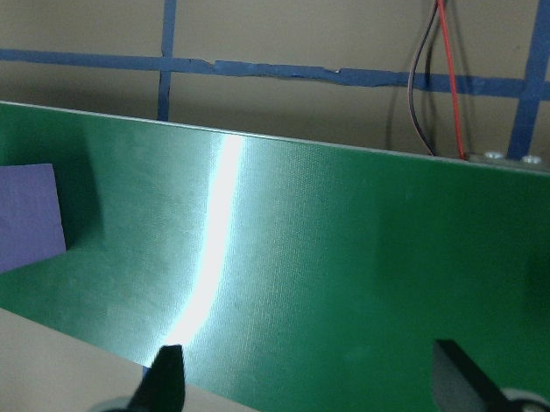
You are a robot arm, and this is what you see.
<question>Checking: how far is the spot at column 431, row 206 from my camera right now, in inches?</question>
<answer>Maybe 6.9 inches.</answer>
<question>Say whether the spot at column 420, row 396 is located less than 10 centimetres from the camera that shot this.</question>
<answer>no</answer>
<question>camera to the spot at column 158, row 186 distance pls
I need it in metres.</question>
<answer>Around 0.230 metres.</answer>
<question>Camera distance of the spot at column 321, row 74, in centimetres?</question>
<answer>Looks like 25.6 centimetres.</answer>
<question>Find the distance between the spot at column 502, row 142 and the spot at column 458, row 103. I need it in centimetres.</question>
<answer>Approximately 3.2 centimetres.</answer>
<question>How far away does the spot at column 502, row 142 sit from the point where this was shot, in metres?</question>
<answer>It's 0.223 metres away.</answer>
